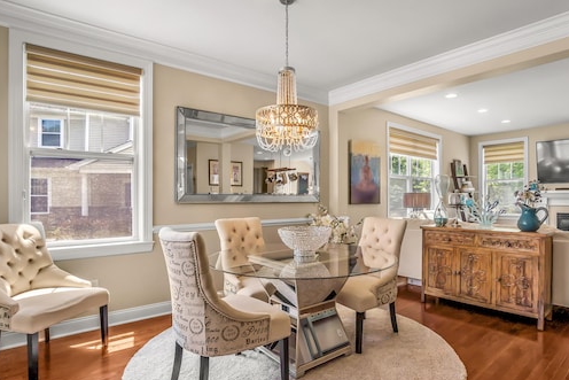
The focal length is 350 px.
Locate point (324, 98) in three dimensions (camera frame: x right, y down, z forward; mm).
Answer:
(567, -1282, 4914)

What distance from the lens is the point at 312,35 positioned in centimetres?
320

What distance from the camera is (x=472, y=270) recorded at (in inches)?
135

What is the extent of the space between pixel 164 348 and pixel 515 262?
10.4ft

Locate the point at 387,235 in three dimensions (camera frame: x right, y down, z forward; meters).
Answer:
(0.93, 0.42, 3.10)

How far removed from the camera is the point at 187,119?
3732 millimetres

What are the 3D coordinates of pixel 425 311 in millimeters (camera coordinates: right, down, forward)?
(1449, 1250, 3473)

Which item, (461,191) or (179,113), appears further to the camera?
(461,191)

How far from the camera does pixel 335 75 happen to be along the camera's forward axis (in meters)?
4.24

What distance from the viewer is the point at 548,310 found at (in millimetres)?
3083

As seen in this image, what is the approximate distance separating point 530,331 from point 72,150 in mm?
4325

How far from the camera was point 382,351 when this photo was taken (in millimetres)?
2553

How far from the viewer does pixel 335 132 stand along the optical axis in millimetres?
4882

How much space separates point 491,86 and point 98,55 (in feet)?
15.0

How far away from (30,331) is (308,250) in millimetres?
1839

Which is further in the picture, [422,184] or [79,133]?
[422,184]

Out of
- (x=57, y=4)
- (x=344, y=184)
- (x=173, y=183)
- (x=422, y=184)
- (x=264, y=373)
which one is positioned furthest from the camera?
(x=422, y=184)

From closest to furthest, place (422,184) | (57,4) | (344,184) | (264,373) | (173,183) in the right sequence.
(264,373)
(57,4)
(173,183)
(344,184)
(422,184)

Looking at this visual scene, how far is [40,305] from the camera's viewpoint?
2.36m

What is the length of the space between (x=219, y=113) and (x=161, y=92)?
64 centimetres

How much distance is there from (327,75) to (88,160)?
271 cm

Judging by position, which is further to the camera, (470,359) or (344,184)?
(344,184)

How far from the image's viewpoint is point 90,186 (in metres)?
3.34
